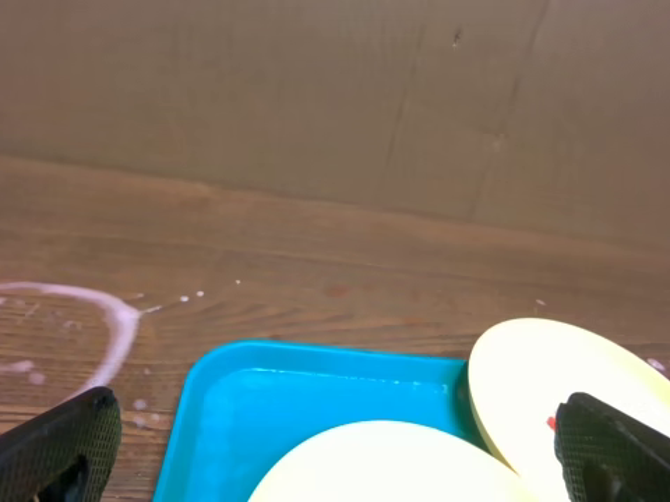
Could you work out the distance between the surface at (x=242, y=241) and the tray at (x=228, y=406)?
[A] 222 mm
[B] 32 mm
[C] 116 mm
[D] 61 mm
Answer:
[A]
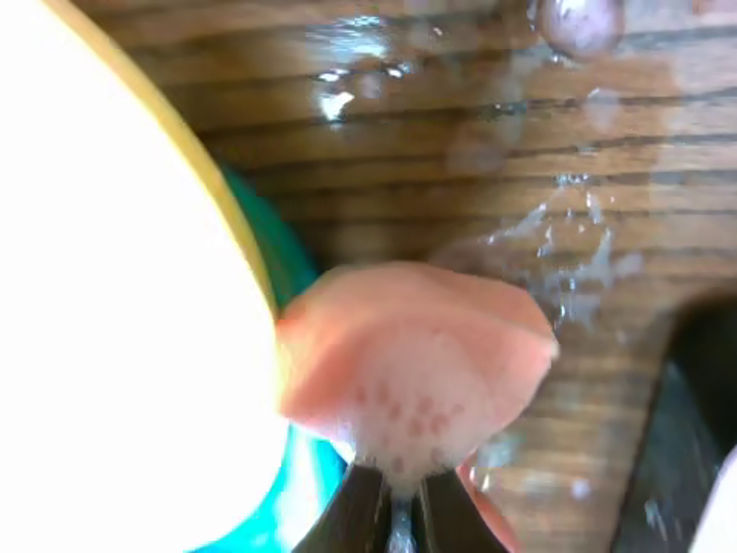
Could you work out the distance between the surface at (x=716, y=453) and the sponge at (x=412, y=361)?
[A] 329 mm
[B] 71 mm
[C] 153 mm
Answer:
[B]
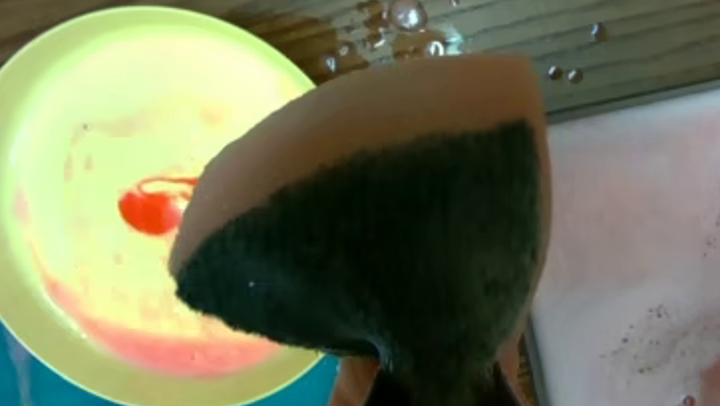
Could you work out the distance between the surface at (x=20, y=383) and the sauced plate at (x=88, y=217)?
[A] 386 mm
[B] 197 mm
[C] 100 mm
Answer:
[C]
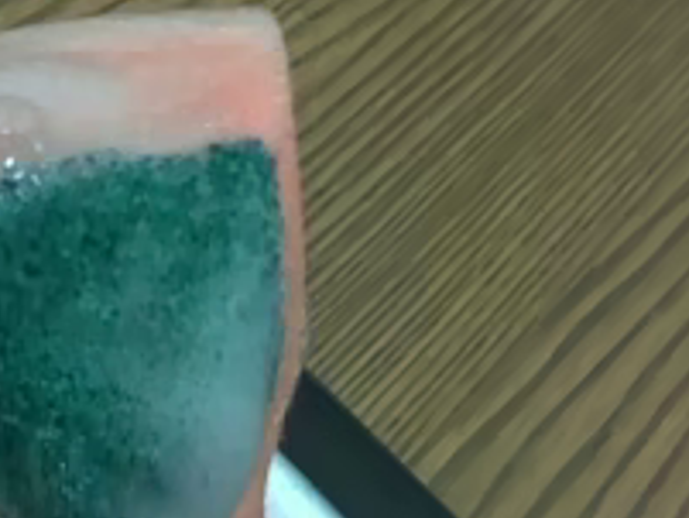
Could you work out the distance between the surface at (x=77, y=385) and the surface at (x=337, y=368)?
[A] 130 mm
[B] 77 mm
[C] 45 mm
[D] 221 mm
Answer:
[D]
